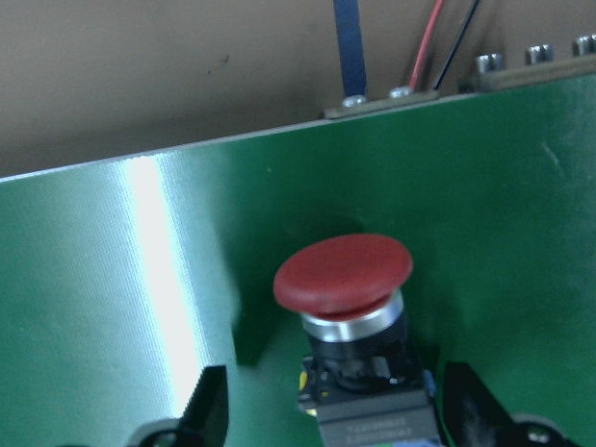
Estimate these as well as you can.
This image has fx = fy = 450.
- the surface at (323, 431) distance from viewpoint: 5.1 in
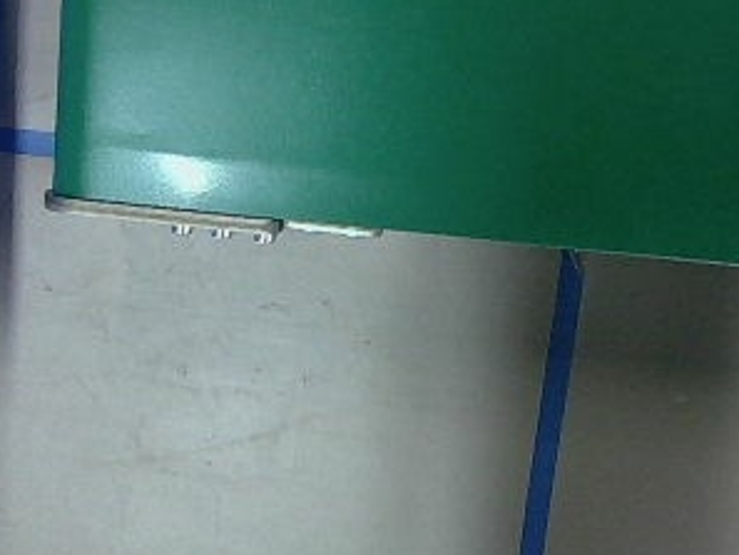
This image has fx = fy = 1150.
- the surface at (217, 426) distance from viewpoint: 18.9 in
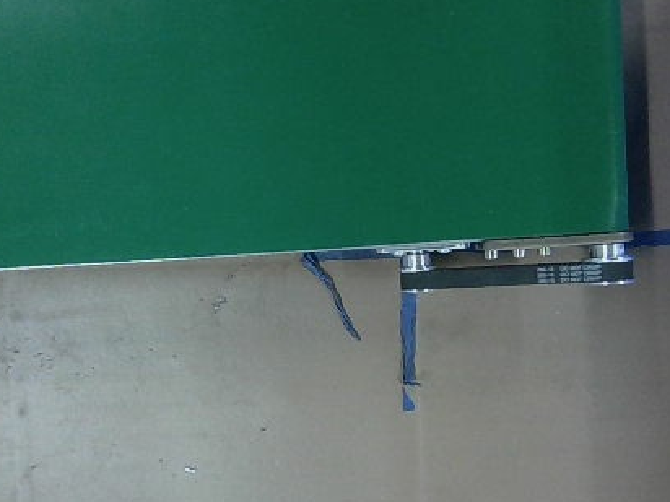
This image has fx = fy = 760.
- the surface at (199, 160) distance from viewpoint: 15.7 in
